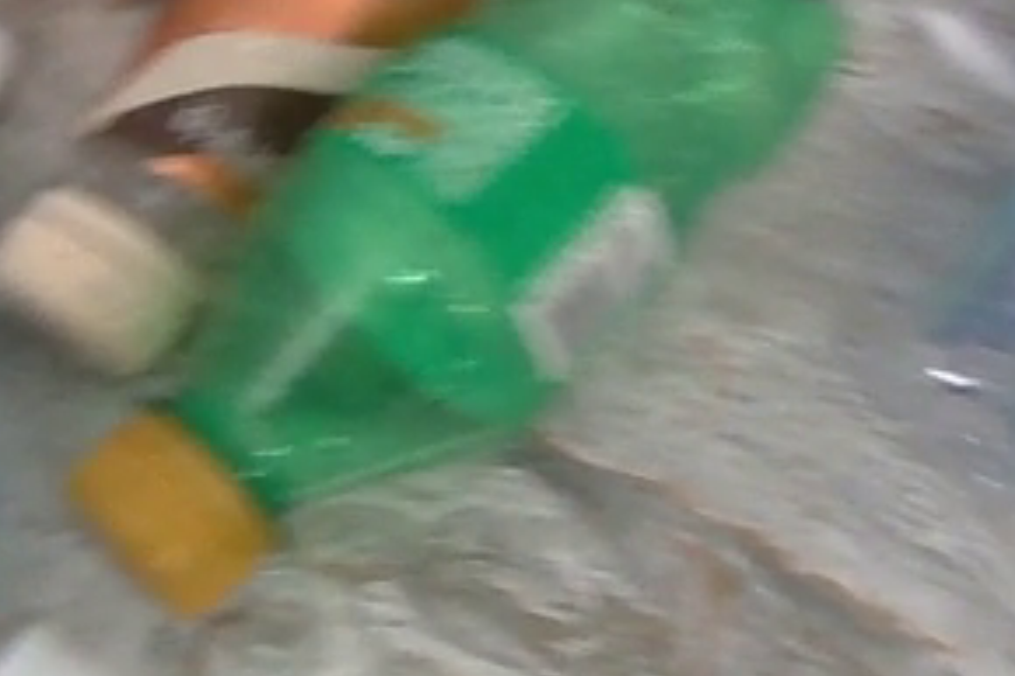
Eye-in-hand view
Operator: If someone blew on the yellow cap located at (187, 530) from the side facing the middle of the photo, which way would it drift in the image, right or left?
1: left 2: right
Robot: 1: left
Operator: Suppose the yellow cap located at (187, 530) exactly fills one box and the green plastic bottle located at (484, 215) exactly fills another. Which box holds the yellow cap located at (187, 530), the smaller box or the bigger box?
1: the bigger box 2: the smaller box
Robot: 2: the smaller box
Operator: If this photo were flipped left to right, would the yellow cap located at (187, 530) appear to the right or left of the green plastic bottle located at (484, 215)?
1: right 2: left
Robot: 1: right
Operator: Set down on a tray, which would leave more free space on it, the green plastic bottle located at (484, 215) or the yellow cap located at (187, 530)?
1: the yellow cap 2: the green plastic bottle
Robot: 1: the yellow cap
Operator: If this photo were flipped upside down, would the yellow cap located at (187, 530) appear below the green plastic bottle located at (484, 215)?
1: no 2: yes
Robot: 1: no
